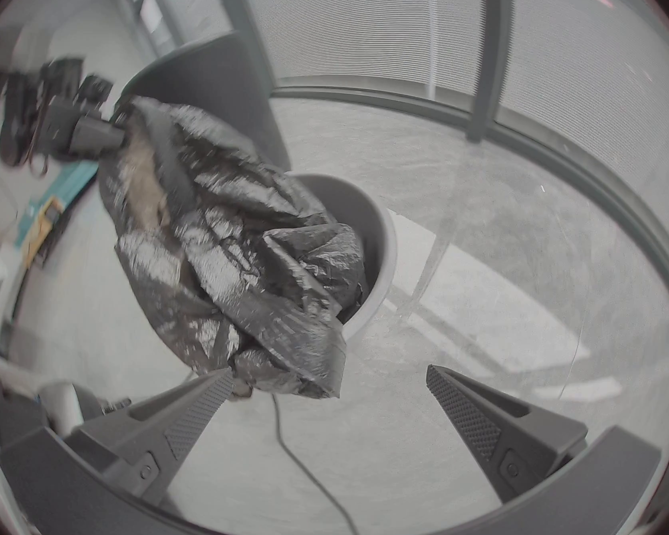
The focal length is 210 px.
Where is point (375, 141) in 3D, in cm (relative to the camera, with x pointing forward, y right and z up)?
(68.3, 15.5, 46.6)

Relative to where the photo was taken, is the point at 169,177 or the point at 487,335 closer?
the point at 169,177

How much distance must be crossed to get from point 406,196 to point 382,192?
6.7cm

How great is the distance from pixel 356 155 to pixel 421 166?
22.1 centimetres

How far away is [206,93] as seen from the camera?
0.260m

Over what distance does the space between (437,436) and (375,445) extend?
4.04 inches

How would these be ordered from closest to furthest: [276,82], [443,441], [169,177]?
[169,177] < [443,441] < [276,82]

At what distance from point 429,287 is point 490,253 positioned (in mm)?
174

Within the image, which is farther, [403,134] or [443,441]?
[403,134]

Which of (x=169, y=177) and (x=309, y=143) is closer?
(x=169, y=177)

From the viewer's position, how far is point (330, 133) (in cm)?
76.9

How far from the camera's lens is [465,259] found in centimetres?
39.8

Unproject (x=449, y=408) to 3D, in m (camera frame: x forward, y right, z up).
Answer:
(0.071, 0.050, -0.060)

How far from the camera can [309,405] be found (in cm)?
31.4

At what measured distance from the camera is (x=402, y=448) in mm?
255

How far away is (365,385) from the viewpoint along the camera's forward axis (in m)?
0.318

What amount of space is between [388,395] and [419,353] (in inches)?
3.55

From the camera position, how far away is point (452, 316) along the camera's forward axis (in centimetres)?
34.8

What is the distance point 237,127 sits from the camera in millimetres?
347

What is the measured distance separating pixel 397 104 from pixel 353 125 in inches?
10.03

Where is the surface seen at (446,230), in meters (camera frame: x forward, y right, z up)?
(0.441, 0.262, 0.085)

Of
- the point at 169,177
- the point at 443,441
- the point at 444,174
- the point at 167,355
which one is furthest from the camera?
the point at 444,174

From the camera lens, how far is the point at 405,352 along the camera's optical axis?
1.094 feet
